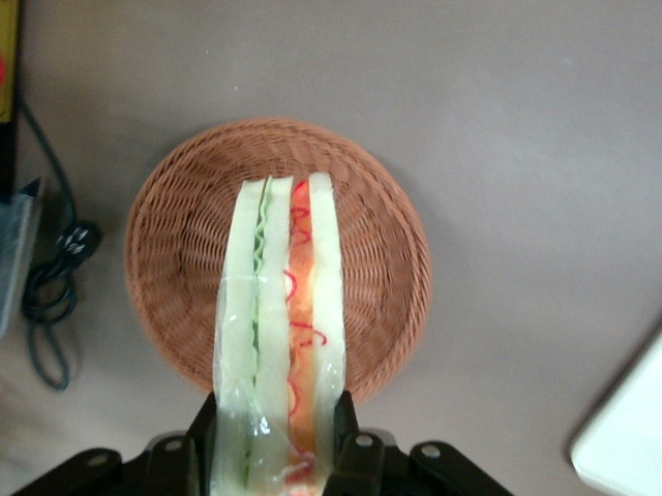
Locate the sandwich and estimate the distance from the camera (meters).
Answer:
(279, 341), 0.153 meters

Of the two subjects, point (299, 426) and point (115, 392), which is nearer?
point (299, 426)

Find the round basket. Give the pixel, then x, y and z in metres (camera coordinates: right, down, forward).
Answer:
[166,258], at (-0.172, 0.006, 0.409)

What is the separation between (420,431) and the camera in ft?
1.505

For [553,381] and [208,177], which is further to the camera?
[553,381]

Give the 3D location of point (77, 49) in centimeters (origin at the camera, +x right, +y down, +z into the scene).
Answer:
(-25.0, -19.9, 38.9)

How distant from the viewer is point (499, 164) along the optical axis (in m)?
0.373

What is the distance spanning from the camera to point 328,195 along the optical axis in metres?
0.192

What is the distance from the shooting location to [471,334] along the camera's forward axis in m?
0.421

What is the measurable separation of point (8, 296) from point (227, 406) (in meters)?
0.351

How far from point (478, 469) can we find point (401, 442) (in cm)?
40.3

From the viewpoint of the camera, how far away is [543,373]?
42.3 cm

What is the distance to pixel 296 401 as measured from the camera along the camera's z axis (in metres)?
0.143

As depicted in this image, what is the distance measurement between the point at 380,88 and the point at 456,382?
1.035ft

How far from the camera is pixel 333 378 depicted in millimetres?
150

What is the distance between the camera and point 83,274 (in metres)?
0.453

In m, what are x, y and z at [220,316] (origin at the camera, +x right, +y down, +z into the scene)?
(-0.045, 0.025, 0.160)

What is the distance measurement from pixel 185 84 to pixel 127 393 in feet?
1.212

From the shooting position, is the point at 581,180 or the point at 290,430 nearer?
the point at 290,430
